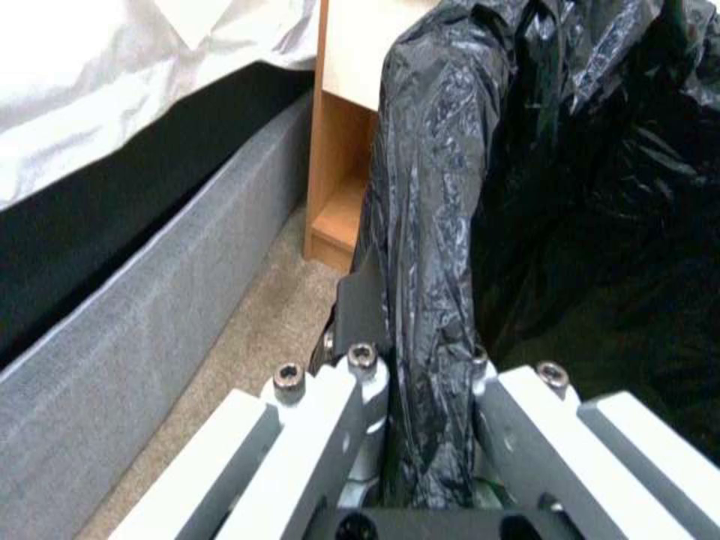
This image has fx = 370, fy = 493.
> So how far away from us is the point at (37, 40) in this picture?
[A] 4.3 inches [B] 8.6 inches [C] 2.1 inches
B
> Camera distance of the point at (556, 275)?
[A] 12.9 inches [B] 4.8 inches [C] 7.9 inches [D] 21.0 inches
C
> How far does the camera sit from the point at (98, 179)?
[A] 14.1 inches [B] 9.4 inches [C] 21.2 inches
A
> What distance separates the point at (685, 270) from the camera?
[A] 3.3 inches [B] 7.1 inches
B
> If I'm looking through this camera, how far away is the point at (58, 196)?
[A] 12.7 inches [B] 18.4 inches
A
